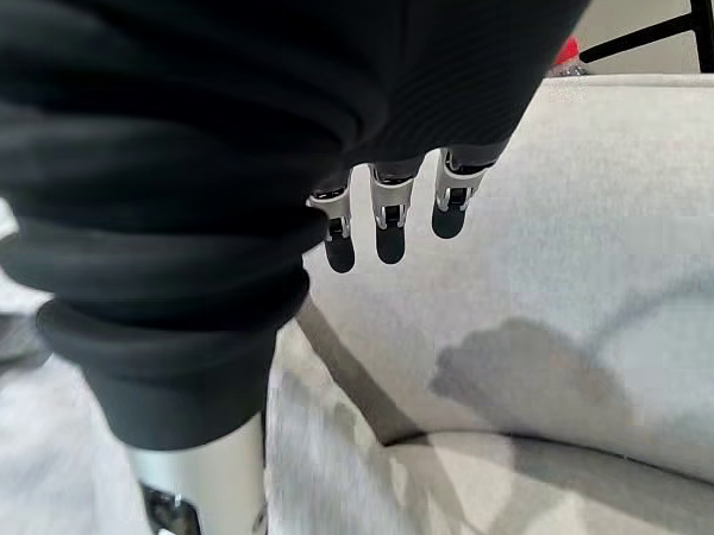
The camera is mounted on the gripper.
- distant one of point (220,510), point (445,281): Point (445,281).
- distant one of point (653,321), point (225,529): Point (653,321).
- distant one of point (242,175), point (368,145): Point (368,145).
